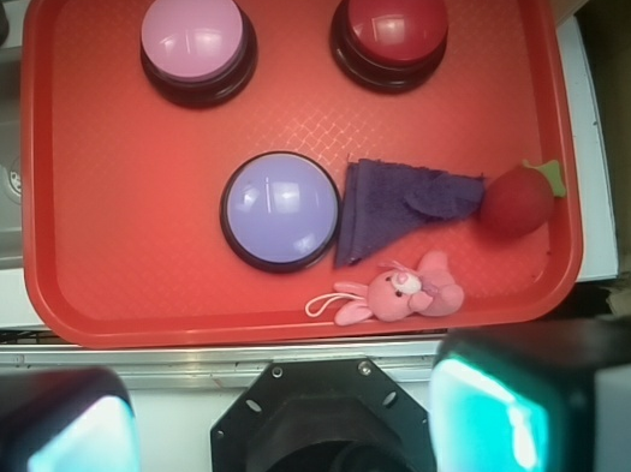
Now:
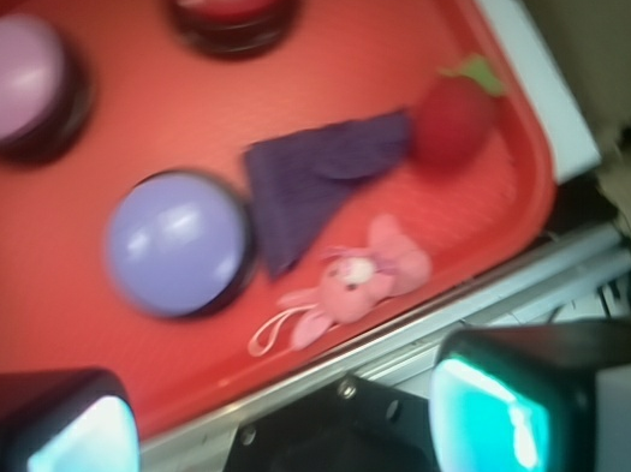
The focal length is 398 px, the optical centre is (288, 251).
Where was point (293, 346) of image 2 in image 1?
[336, 321]
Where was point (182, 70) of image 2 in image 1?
[327, 81]
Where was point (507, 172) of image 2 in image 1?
[542, 257]
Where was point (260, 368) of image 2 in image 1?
[305, 327]
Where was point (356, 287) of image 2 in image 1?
[402, 295]
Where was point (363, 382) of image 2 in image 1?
[376, 369]
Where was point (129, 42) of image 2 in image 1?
[295, 43]
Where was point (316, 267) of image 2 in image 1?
[373, 270]
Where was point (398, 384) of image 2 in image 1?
[400, 383]
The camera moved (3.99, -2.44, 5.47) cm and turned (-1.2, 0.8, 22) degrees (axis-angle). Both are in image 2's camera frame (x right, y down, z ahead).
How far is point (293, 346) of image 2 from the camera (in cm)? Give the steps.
Same point in image 1: (336, 321)
Lens distortion: small
Corrected for the turn = (336, 321) rotated by (1.2, -0.8, -22) degrees = (351, 291)
Parallax in x = 351 - 293 = 58 px
Pixels from centre = 351 - 288 = 63 px
Depth = (focal length * move right - pixels from centre * move ahead) / parallax = (398 * 3.99 - 63 * 5.47) / 58 = (1588.02 - 344.61) / 58 = 1243.41 / 58 = 21.4 cm
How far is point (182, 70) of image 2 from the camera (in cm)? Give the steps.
Same point in image 1: (327, 81)
Lens distortion: small
Corrected for the turn = (327, 81) rotated by (1.2, -0.8, -22) degrees = (253, 70)
Parallax in x = 253 - 182 = 71 px
Pixels from centre = 253 - 288 = -35 px
Depth = (focal length * move right - pixels from centre * move ahead) / parallax = (398 * 3.99 - (-35) * 5.47) / 71 = (1588.02 - (-191.45)) / 71 = 1779.47 / 71 = 25.1 cm
